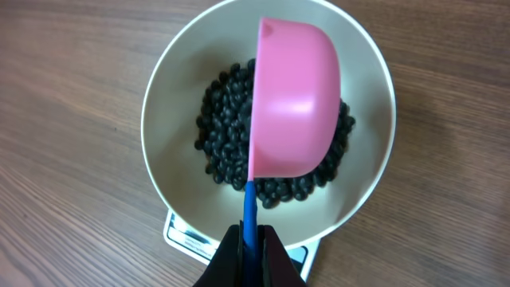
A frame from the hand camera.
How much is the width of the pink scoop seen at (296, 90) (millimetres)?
33 mm.
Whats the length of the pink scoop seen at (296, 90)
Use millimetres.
62 mm.
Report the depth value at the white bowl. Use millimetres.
208 mm.
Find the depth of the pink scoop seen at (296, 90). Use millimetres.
93 mm.
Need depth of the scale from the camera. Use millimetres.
265 mm.
